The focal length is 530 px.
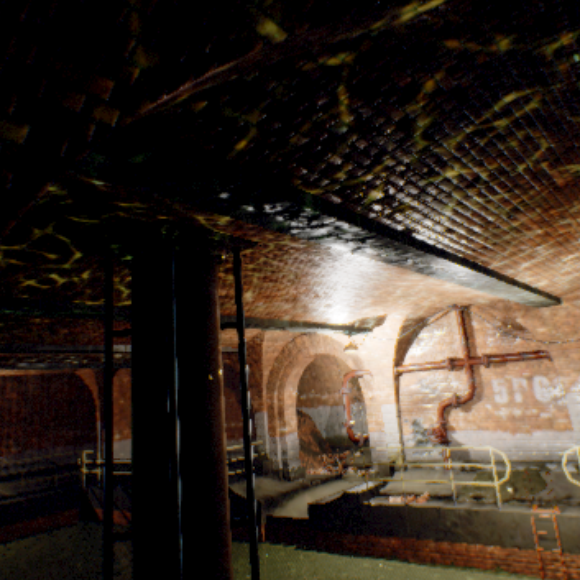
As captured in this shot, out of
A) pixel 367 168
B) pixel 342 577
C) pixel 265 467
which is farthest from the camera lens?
pixel 265 467

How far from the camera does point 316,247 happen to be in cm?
663

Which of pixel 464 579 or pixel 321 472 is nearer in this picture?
pixel 464 579

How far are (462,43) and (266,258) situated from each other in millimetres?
4985

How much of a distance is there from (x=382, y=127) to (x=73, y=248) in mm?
4285

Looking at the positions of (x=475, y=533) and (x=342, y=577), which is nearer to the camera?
(x=475, y=533)

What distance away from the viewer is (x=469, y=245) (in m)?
6.73

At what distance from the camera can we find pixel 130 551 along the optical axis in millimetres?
18939

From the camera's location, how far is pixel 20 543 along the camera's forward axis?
18.9 m

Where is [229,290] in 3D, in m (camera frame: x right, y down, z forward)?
(-1.05, -0.04, 9.20)

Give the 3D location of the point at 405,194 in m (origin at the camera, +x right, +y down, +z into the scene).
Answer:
(1.07, -0.90, 4.80)

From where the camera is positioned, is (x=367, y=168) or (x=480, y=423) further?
(x=480, y=423)

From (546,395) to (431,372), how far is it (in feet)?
9.96

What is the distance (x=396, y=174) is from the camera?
14.4ft

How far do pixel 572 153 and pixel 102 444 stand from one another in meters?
23.7

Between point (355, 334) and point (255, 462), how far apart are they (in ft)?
19.9

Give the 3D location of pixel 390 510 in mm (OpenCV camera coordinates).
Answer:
(2447, 5275, 13191)

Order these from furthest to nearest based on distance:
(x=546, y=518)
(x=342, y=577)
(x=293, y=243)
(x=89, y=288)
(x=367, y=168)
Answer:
(x=342, y=577)
(x=546, y=518)
(x=89, y=288)
(x=293, y=243)
(x=367, y=168)

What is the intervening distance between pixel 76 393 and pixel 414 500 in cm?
1623

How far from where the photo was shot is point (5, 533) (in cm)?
1854

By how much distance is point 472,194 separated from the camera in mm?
5205

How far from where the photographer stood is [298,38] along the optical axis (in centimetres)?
248

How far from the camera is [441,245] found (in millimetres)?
6434
